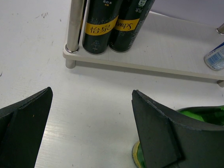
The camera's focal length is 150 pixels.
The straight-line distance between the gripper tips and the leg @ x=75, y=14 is fifteen centimetres.
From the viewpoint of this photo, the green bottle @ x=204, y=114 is twenty-four centimetres away.
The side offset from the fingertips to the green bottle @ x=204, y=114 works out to eighteen centimetres right.
